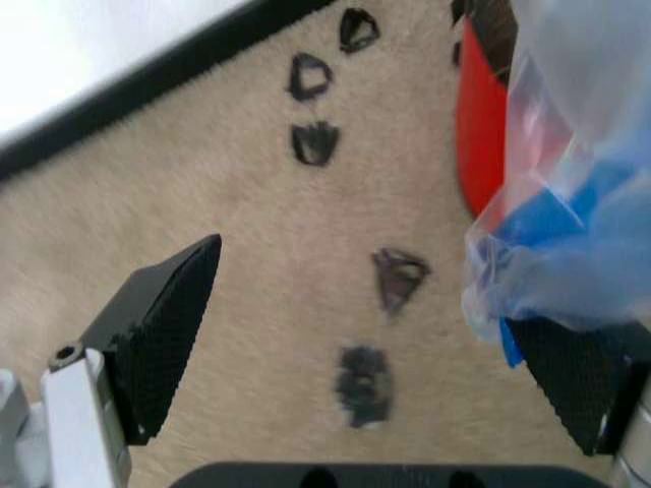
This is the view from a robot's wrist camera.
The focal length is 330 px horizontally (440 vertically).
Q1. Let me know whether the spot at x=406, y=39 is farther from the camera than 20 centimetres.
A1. yes

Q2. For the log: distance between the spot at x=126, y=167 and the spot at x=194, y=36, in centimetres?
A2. about 16.7 centimetres

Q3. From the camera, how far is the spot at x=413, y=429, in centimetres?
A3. about 30.4 centimetres

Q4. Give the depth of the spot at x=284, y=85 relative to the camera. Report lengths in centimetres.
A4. about 45.0 centimetres

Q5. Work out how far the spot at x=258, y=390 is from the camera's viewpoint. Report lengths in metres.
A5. about 0.341 metres

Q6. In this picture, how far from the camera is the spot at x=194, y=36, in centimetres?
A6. about 44.8 centimetres

